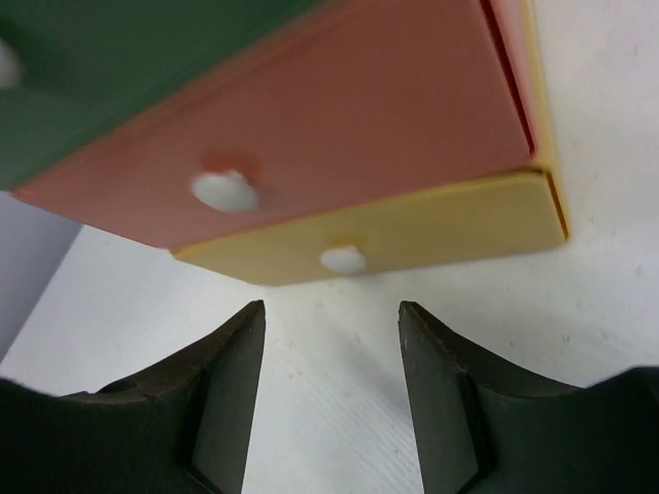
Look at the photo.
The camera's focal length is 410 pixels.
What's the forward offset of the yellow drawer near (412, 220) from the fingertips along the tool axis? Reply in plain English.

Still 3.4 centimeters.

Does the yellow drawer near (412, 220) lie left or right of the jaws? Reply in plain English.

Should be right.

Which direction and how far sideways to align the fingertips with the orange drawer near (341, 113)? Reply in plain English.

0.4 centimeters right, approximately.

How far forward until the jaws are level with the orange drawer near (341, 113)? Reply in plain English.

That'd be 1.6 centimeters.

